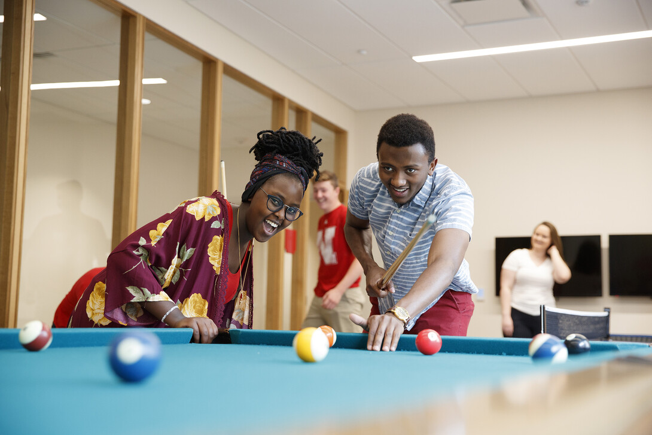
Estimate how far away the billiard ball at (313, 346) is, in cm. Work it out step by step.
Endpoints: (292, 345), (329, 345)
Real span: about 7.6 cm
Apparent span = 329 - 292 = 37 px
Focal length: about 630 px
Depth = focal length * real span / apparent span = 630 * 7.6 / 37 = 129.4 cm
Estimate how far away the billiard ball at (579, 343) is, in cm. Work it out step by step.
Endpoints: (564, 343), (589, 343)
Real span: about 6.0 cm
Apparent span = 589 - 564 = 25 px
Depth = focal length * real span / apparent span = 630 * 6.0 / 25 = 151.2 cm
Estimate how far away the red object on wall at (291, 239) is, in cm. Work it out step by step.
Endpoints: (290, 228), (290, 253)
Real span: about 24.3 cm
Apparent span = 253 - 228 = 25 px
Depth = focal length * real span / apparent span = 630 * 24.3 / 25 = 612.4 cm
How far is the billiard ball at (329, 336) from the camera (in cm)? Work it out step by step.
Endpoints: (321, 325), (332, 346)
Real span: about 6.5 cm
Apparent span = sqrt((332 - 321)^2 + (346 - 325)^2) = 24 px
Depth = focal length * real span / apparent span = 630 * 6.5 / 24 = 170.6 cm
